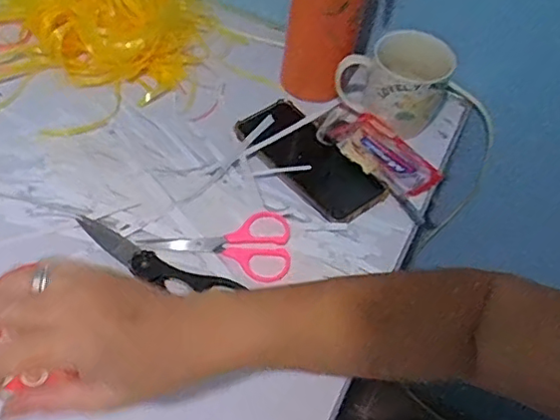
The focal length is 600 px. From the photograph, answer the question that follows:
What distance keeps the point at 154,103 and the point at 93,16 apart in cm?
12.0

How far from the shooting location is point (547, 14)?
0.531m

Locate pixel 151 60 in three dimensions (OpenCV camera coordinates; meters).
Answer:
(-0.149, -0.174, 0.701)

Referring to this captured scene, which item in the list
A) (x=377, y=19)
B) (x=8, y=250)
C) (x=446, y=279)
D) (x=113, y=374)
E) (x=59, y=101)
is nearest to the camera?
(x=113, y=374)

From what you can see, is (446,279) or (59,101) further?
(59,101)

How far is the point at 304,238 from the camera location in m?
0.575

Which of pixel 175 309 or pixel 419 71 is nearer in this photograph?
pixel 175 309

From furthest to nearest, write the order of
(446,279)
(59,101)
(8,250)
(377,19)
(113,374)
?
(377,19) > (59,101) > (8,250) > (446,279) > (113,374)

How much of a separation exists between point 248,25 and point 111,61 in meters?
0.195

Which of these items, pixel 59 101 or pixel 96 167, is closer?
pixel 96 167

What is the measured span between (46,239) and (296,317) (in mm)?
291

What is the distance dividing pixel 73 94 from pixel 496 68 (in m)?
0.463

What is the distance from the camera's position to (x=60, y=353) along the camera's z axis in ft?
0.994

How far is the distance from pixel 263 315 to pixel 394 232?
0.265 m

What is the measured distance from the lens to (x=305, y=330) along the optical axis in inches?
14.88

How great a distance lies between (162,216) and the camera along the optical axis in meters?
0.566

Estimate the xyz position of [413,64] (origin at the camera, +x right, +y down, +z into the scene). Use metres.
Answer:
(0.148, -0.162, 0.690)

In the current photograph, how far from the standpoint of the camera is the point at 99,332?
305 mm

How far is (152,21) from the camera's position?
27.16 inches

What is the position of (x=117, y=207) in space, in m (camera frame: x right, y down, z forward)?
(-0.157, -0.003, 0.570)

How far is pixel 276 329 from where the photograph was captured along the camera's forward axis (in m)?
0.372

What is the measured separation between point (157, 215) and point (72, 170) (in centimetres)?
10.6

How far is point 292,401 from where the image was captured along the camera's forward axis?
0.468 metres
